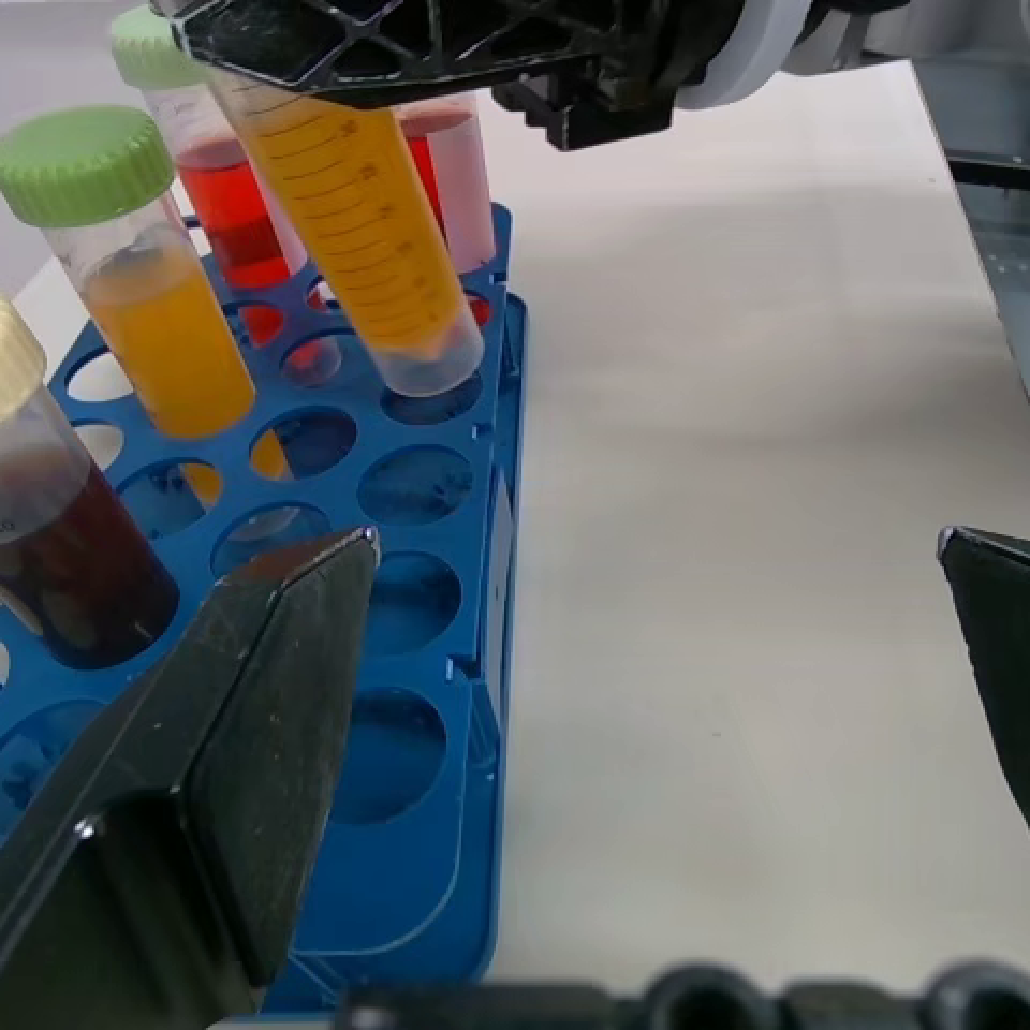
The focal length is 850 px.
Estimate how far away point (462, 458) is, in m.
0.208
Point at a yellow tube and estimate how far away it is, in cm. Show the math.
Location: (361, 226)
Opposite edges: (303, 244), (421, 182)
Span in pixels = √((421 − 303)² + (244 − 182)²) = 133 px
Physical span ≈ 2.9 cm
Distance = focal length × physical span / span in pixels = 850 × 2.9 / 133 = 18.5 cm
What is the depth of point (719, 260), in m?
0.346
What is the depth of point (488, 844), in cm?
18.1
